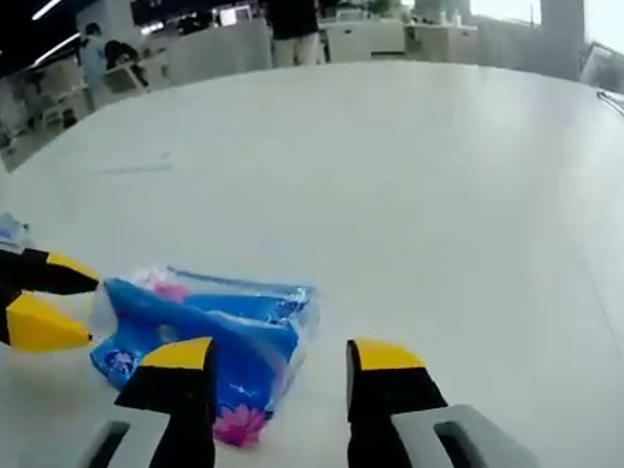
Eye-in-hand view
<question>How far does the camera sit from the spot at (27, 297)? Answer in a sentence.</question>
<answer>The spot at (27, 297) is at a depth of 0.106m.</answer>
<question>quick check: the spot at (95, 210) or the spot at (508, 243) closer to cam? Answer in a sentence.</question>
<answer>In the depth comparison of the spot at (95, 210) and the spot at (508, 243), the closer one is the spot at (508, 243).</answer>
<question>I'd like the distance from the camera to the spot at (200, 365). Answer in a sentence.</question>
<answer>The picture puts the spot at (200, 365) at a depth of 0.084m.</answer>
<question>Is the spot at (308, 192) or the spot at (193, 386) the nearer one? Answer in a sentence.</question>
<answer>When the spot at (308, 192) and the spot at (193, 386) are compared by distance to the camera, the closer is the spot at (193, 386).</answer>
